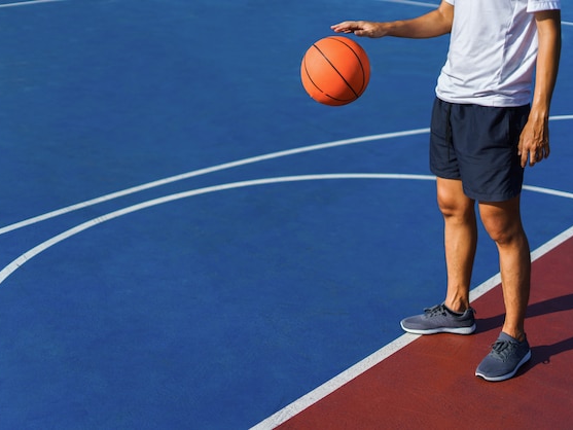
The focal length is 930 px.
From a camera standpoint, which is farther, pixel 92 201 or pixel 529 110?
pixel 92 201

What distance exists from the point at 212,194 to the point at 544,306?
281cm

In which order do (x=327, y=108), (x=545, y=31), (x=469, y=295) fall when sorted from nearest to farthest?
(x=545, y=31) → (x=469, y=295) → (x=327, y=108)

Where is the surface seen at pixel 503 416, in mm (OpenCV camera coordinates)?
(1060, 982, 4527)

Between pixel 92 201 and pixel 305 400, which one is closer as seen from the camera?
pixel 305 400

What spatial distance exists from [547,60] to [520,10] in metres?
0.28

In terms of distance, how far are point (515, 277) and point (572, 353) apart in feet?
2.16

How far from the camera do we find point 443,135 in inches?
191

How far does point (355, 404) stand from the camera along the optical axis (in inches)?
181

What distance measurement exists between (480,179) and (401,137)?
3.97 m

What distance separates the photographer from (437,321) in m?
5.25

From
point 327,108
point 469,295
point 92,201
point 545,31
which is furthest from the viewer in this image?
point 327,108

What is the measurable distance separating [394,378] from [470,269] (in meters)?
0.81

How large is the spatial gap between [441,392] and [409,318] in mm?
707

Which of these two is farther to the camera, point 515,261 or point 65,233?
point 65,233

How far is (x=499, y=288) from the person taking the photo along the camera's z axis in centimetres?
582

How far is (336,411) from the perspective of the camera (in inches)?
179

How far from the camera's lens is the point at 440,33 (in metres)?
5.13

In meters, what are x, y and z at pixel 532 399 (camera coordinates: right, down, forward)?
(1.24, 0.93, 4.66)

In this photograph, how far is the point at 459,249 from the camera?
5125 mm

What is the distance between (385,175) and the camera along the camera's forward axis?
7673 millimetres

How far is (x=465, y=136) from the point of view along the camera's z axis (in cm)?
469

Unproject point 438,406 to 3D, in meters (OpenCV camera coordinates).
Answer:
(0.75, 0.95, 4.60)
